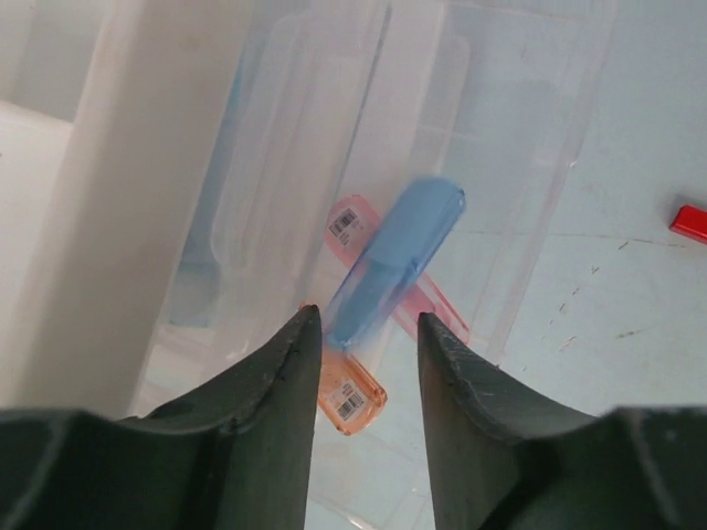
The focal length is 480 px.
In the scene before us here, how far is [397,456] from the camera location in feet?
0.943

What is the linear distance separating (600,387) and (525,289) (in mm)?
65

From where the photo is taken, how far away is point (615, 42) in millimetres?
259

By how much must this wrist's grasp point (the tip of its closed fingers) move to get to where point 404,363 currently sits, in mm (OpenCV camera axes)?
(28, 42, 141)

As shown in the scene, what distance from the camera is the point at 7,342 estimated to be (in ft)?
0.281

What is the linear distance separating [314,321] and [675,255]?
208 millimetres

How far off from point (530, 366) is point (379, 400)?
106 millimetres

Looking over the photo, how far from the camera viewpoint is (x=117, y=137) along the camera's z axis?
0.088m

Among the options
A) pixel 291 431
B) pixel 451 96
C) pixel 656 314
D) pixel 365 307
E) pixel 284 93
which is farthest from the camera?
pixel 451 96

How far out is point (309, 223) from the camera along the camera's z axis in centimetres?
16.4

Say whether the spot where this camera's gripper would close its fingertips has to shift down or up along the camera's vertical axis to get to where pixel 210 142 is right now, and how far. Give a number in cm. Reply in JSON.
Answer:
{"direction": "up", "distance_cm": 4.6}

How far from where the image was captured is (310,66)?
0.506ft

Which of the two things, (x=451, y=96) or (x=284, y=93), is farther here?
(x=451, y=96)

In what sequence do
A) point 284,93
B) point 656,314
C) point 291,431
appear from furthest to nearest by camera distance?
point 656,314, point 284,93, point 291,431

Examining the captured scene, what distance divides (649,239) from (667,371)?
70 millimetres

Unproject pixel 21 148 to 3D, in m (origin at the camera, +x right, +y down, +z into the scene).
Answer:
(-0.081, -0.028, 0.118)

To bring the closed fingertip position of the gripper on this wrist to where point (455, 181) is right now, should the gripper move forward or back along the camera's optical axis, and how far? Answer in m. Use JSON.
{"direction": "forward", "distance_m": 0.137}

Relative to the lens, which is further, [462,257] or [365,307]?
[462,257]

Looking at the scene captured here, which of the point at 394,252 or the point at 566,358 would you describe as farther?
the point at 566,358

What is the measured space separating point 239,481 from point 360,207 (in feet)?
0.522

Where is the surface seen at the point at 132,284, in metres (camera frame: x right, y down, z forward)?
(-0.046, 0.004, 0.100)

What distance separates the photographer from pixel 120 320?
10.1cm

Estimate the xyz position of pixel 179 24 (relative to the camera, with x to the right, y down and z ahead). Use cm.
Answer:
(-3.4, -4.7, 9.3)

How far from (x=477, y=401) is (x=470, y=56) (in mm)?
264

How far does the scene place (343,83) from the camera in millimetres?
163

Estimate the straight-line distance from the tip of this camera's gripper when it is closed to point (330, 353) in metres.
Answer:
0.067

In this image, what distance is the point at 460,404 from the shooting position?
0.078 meters
